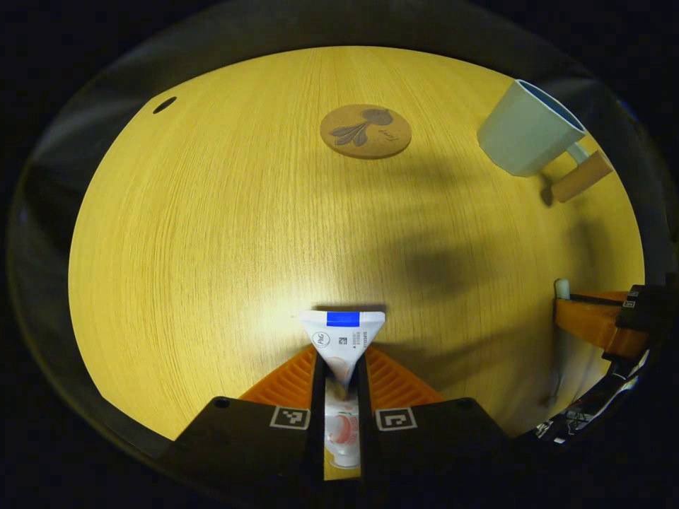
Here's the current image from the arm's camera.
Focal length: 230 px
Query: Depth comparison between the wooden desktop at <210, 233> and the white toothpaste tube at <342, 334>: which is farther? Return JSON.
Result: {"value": "wooden desktop"}
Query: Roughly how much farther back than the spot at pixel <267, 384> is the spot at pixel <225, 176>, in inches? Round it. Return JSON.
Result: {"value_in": 3}
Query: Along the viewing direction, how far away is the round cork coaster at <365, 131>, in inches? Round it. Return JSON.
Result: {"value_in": 7}
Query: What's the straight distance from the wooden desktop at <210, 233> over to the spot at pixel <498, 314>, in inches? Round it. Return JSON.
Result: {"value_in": 10}
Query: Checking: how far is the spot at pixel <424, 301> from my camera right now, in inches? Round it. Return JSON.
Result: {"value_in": 6}
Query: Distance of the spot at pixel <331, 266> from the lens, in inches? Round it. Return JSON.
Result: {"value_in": 6}
